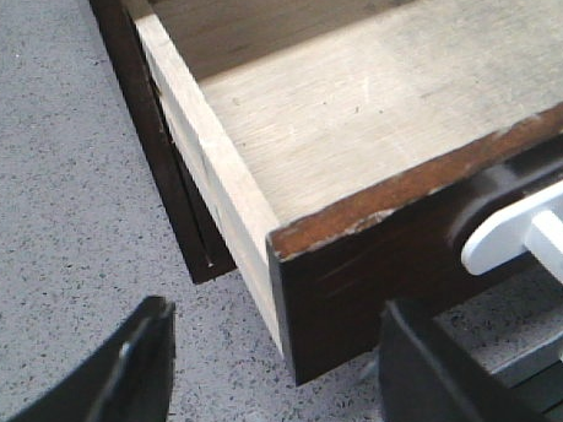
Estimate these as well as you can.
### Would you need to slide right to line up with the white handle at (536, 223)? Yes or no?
Yes

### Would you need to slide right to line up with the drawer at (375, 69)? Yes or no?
Yes

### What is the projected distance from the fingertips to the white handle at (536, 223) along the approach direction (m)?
Approx. 0.056 m

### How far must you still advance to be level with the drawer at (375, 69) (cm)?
Approx. 18.7 cm

